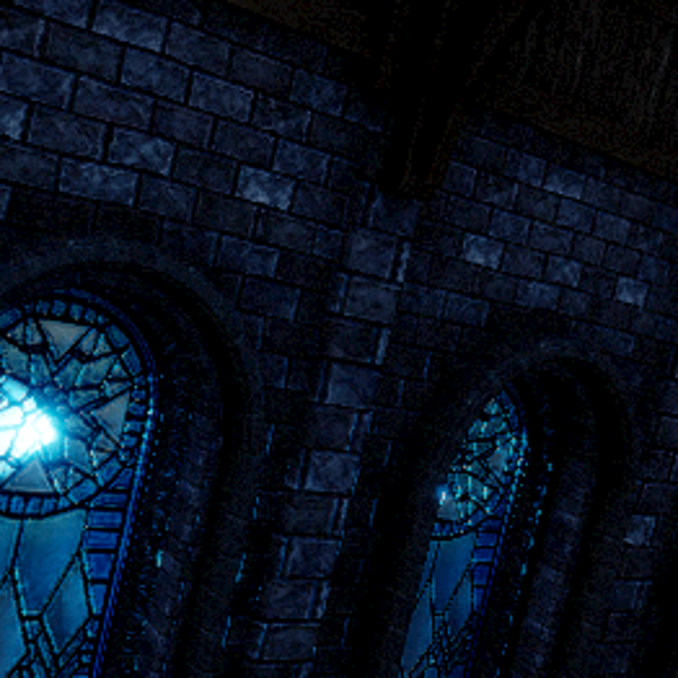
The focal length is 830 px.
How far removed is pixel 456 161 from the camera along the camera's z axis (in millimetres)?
4899

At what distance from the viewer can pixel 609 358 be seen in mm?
6066

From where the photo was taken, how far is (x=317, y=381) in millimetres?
4508

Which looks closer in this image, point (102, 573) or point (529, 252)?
point (102, 573)

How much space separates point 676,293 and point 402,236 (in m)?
2.60

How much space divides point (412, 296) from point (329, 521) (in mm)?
1348

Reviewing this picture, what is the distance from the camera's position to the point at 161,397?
4.44 meters

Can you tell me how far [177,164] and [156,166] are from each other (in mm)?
109

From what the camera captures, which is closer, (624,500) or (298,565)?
(298,565)

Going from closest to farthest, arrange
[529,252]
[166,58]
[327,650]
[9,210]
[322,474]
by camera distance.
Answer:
[9,210] < [166,58] < [322,474] < [327,650] < [529,252]

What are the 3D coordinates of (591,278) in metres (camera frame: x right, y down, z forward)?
(1.55, -0.41, 5.80)

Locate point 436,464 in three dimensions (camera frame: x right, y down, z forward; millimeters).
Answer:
(496, 693, 4892)

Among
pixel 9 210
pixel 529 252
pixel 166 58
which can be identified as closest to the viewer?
pixel 9 210

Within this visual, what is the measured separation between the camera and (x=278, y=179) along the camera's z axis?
4.18m

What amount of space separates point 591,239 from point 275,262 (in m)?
2.40

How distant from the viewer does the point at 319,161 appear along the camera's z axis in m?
4.32

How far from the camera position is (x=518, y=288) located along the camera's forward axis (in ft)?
17.7

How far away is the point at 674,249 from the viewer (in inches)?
247

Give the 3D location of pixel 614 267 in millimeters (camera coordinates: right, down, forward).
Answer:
(1724, -482, 5919)

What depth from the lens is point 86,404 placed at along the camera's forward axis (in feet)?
13.7

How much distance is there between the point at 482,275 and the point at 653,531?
2.65 metres

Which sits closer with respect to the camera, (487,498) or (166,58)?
(166,58)

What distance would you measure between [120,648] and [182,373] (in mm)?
1566
